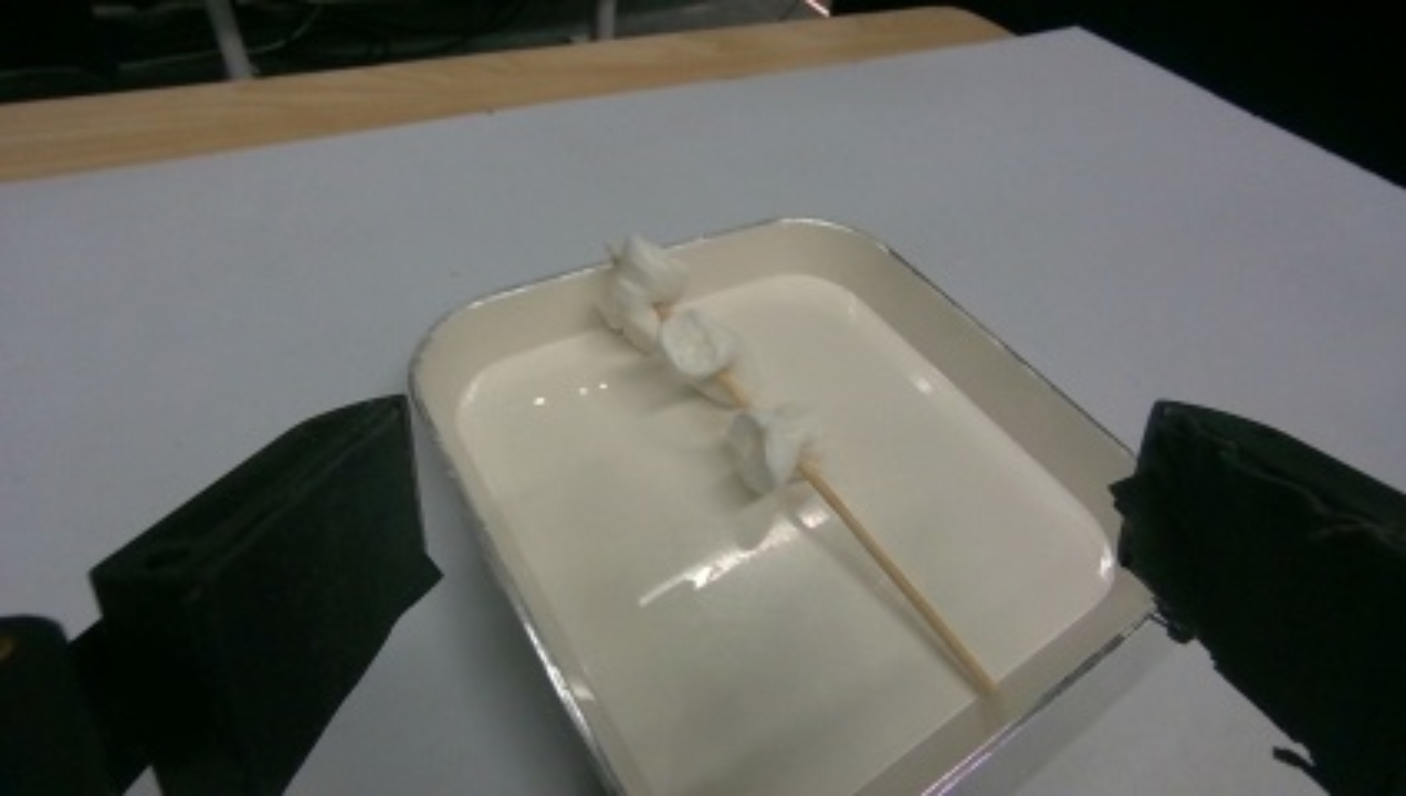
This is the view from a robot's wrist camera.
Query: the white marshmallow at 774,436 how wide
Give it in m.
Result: Roughly 0.023 m
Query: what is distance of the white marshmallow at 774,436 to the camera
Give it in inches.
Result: Roughly 6.6 in
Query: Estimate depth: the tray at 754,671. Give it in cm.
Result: Roughly 14.8 cm
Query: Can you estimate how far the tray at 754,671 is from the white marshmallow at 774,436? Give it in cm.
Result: Roughly 5.2 cm
